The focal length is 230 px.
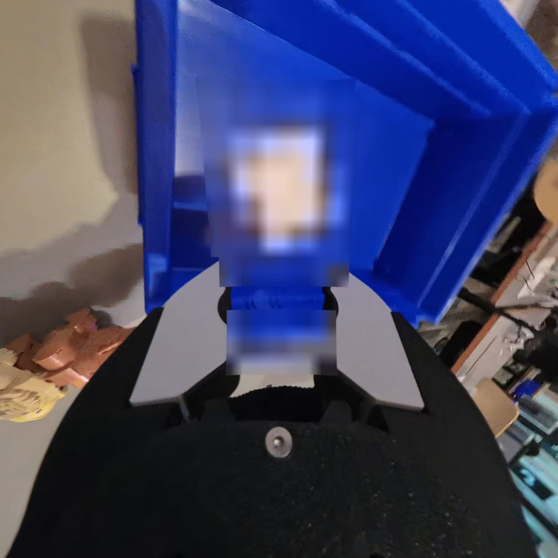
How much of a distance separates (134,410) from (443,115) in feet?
1.089

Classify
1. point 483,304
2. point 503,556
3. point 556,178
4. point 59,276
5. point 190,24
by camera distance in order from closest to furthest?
1. point 503,556
2. point 190,24
3. point 59,276
4. point 556,178
5. point 483,304

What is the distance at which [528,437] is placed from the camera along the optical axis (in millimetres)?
2207

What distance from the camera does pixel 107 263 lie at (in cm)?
26.1

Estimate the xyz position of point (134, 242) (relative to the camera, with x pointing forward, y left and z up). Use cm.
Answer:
(26.2, 16.2, 4.1)

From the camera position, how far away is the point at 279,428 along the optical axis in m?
0.053

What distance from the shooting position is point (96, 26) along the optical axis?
0.180m

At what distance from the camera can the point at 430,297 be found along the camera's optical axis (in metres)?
0.270

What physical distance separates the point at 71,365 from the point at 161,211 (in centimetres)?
19.7

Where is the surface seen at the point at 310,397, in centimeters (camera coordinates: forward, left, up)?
(23.5, -3.2, -11.9)

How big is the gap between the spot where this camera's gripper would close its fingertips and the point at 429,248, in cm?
21.4

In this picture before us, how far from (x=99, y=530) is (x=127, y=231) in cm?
27.1

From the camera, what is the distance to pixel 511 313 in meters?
1.256

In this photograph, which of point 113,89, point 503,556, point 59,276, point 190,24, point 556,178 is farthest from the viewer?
point 556,178

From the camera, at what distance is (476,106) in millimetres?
208

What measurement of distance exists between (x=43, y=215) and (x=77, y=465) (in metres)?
0.266

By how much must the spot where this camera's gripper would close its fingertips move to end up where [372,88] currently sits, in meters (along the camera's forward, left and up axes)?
(0.067, -0.085, 0.163)

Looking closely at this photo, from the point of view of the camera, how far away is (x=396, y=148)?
0.253m

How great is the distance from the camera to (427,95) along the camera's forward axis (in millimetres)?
204

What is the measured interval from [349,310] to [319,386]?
30 mm

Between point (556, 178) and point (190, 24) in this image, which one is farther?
point (556, 178)

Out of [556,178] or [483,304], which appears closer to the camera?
[556,178]

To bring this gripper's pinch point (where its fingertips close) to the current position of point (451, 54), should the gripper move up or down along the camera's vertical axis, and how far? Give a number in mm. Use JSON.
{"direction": "up", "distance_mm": 136}

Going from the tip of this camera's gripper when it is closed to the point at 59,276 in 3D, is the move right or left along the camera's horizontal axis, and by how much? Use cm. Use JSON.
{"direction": "left", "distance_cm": 23.2}

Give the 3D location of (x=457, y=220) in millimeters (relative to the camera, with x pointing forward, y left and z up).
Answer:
(244, -186, 61)

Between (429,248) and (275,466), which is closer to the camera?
(275,466)

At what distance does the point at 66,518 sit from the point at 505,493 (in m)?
0.083
